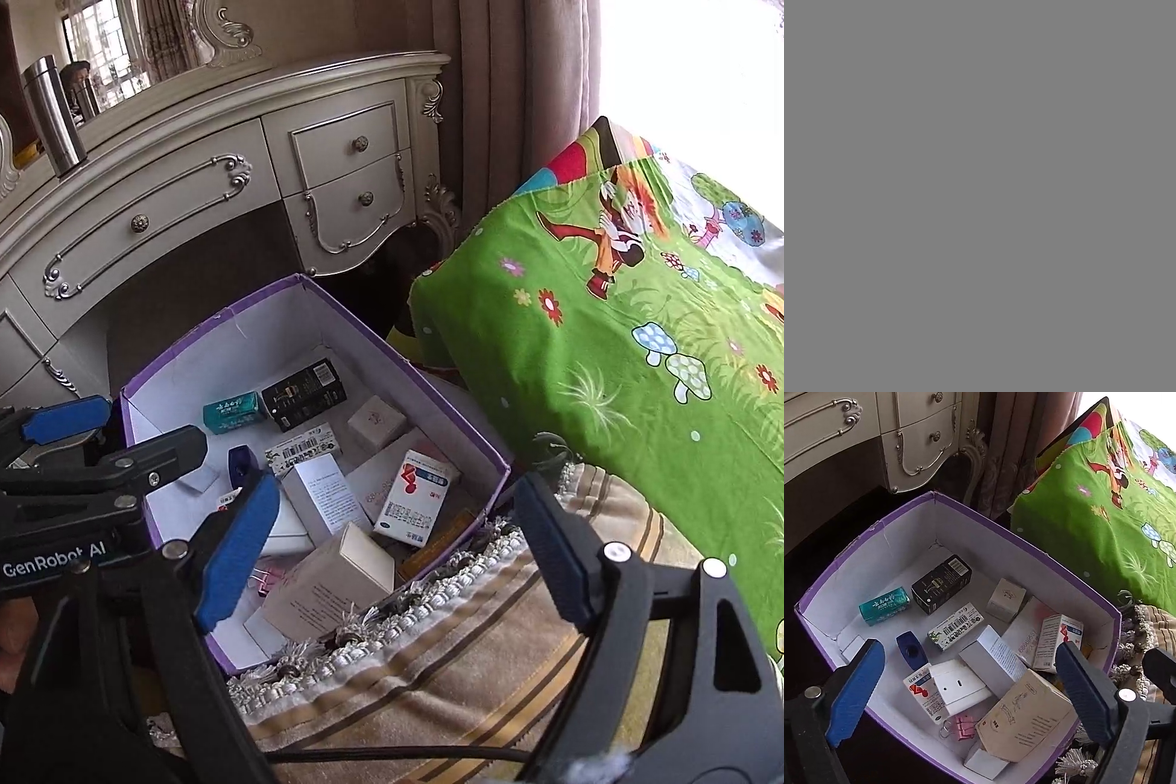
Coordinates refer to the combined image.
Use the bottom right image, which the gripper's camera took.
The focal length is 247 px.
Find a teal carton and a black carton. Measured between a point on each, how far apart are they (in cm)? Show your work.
Teal carton: at (884, 605), depth ≈ 31.6 cm
Black carton: at (941, 584), depth ≈ 33.2 cm
Gap in the image plane ≈ 8.1 cm
Depth gap = 33.2 − 31.6 = 1.6 cm
Total distance = √(gap in the image plane² + depth gap²) = √(8.1² + 1.6²) = 8.3 cm
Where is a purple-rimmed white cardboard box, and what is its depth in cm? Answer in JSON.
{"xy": [1074, 581], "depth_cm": 27.1}
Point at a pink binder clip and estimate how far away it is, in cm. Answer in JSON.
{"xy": [959, 726], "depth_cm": 26.0}
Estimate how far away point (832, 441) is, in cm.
35.7
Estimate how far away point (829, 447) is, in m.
0.360
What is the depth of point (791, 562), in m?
0.903
